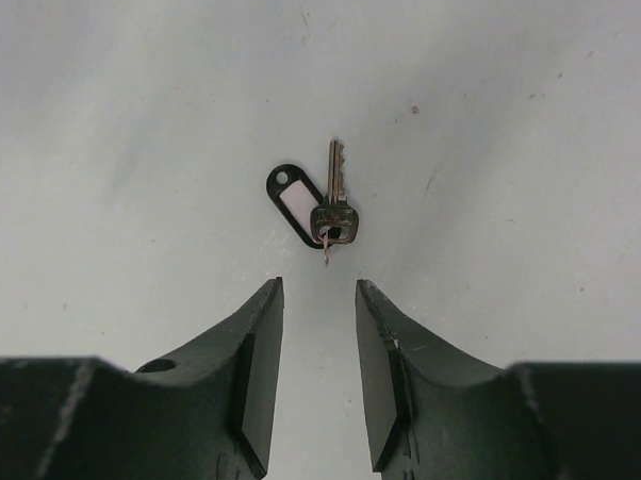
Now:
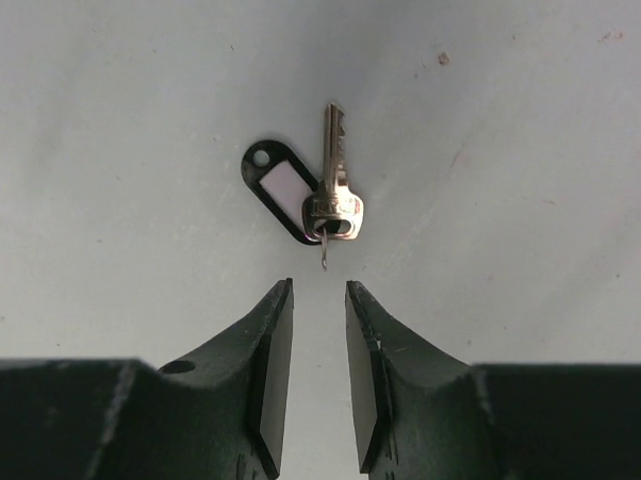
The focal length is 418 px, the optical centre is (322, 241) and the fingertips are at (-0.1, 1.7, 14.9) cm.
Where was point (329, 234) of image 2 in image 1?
[331, 238]
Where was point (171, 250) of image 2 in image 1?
[207, 251]
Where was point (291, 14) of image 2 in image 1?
[308, 78]
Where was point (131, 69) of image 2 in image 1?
[196, 113]
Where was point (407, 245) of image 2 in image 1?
[395, 253]
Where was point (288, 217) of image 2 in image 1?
[299, 225]
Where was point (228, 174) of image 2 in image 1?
[256, 189]
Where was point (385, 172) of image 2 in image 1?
[376, 192]
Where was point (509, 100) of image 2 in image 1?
[466, 140]
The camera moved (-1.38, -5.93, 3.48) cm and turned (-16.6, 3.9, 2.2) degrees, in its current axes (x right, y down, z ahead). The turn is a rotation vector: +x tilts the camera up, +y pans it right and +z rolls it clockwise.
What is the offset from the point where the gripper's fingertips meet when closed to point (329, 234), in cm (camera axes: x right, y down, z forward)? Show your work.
Match in image 1: (331, 238)
Lens distortion: small
Corrected for the turn = (331, 238) rotated by (16.6, -3.9, -2.2) degrees = (300, 113)
Disparity in y = 113 − 234 = -121 px
Pixels from centre = 113 − 241 = -128 px
Depth = (focal length × move down − pixels from centre × move ahead) ÷ disparity = (418 × (-5.93) − (-128) × 3.48) ÷ (-121) = (-2478.74 − (-445.44)) ÷ (-121) = -2033.3 ÷ (-121) = 16.8 cm
Right of the camera = (x − centre x) × depth ÷ focal length = (329 − 322) × 16.8 ÷ 418 = 0.3 cm
Down from the camera = (y − centre y) × depth ÷ focal length = (234 − 241) × 16.8 ÷ 418 = -0.3 cm
From the fingertips = (right, down, depth) − fingertips = (0.3, -0.3, 16.8) − (-0.1, 1.7, 14.9) = (0.4, -2.0, 1.9) cm
Between the fingers? no
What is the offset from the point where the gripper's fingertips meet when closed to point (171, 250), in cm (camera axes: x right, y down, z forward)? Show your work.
Match in image 1: (207, 251)
Lens distortion: small
Corrected for the turn = (207, 251) rotated by (16.6, -3.9, -2.2) degrees = (169, 131)
Disparity in y = 131 − 250 = -119 px
Pixels from centre = 131 − 241 = -110 px
Depth = (focal length × move down − pixels from centre × move ahead) ÷ disparity = (418 × (-5.93) − (-110) × 3.48) ÷ (-119) = (-2478.74 − (-382.8)) ÷ (-119) = -2095.94 ÷ (-119) = 17.6 cm
Right of the camera = (x − centre x) × depth ÷ focal length = (171 − 322) × 17.6 ÷ 418 = -6.4 cm
Down from the camera = (y − centre y) × depth ÷ focal length = (250 − 241) × 17.6 ÷ 418 = 0.4 cm
From the fingertips = (right, down, depth) − fingertips = (-6.4, 0.4, 17.6) − (-0.1, 1.7, 14.9) = (-6.3, -1.3, 2.7) cm
Between the fingers? no
